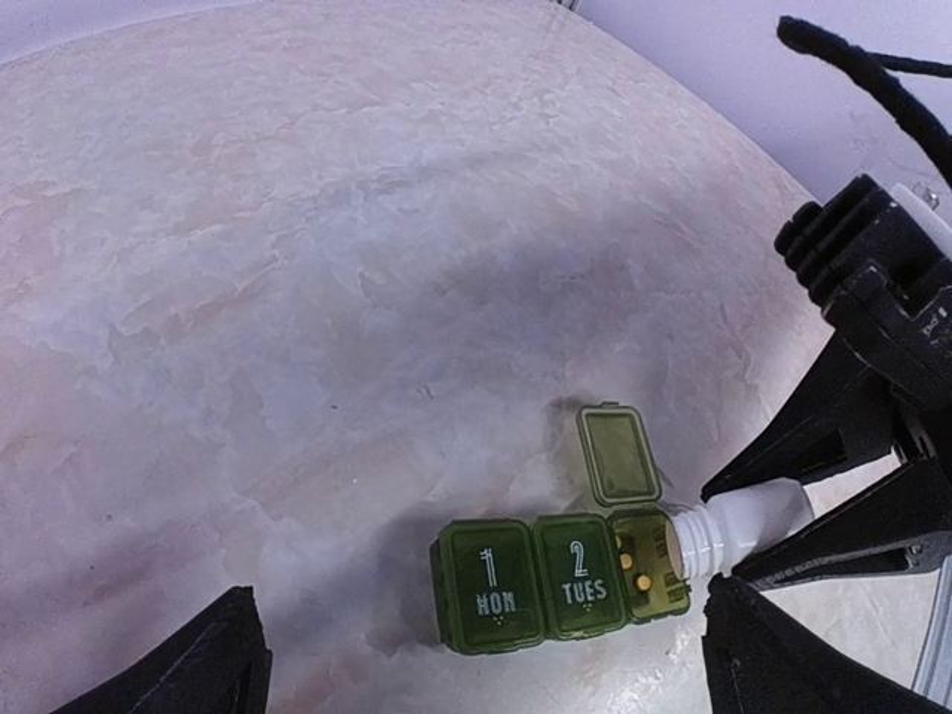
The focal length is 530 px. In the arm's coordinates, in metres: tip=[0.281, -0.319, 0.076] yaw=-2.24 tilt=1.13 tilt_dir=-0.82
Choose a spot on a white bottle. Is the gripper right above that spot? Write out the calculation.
White bottle: at (741, 521)
Where the gripper would land: (416, 647)
Gap right in the image ~ 0.091 m
Gap up in the image ~ 0.029 m
Image right, in the arm's axes = (cos(yaw), sin(yaw)) = (cos(-2.24), sin(-2.24)) = (-0.620, -0.784)
Image up, in the arm's axes = (-sin(yaw), cos(yaw)) = (0.784, -0.620)
Move = gap right * image right + gap up * image up = 0.091 * (-0.620, -0.784) + 0.029 * (0.784, -0.620) = (-0.034, -0.089) m
New position = tip + move = (0.281, -0.319) + (-0.034, -0.089) = (0.247, -0.408) m
Distance to move = sqrt((-0.034)**2 + (-0.089)**2) = 0.095 m
Lined up (within 0.02 m)? 0.095 >= 0.02, so no
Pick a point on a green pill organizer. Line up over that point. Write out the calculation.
Green pill organizer: at (580, 576)
Where the gripper would land: (416, 647)
Gap right in the image ~ 0.046 m
Gap up in the image ~ 0.020 m
Image right, in the arm's axes = (cos(yaw), sin(yaw)) = (cos(-2.24), sin(-2.24)) = (-0.620, -0.784)
Image up, in the arm's axes = (-sin(yaw), cos(yaw)) = (0.784, -0.620)
Move = gap right * image right + gap up * image up = 0.046 * (-0.620, -0.784) + 0.020 * (0.784, -0.620) = (-0.013, -0.048) m
New position = tip + move = (0.281, -0.319) + (-0.013, -0.048) = (0.268, -0.367) m
Distance to move = sqrt((-0.013)**2 + (-0.048)**2) = 0.050 m
Lined up before moving (within 0.02 m)? 0.050 >= 0.02, so no
